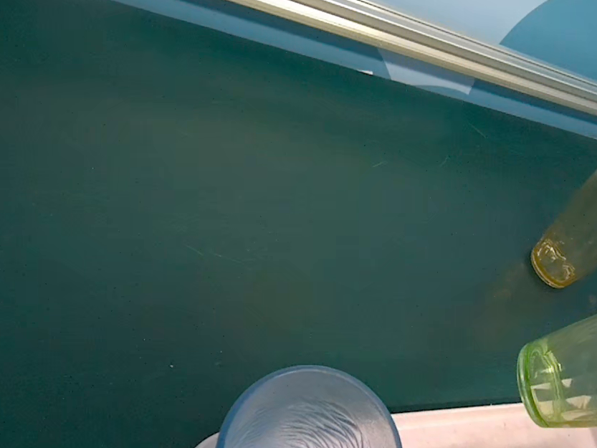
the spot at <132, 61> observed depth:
50.8 centimeters.
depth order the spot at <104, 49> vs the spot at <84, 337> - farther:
The spot at <104, 49>.
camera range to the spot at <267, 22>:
56.4 centimeters.
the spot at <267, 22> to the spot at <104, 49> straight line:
15.2 centimeters.
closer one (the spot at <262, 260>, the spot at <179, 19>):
The spot at <262, 260>.
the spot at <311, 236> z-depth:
45.0 centimeters.
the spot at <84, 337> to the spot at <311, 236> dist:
18.2 centimeters.
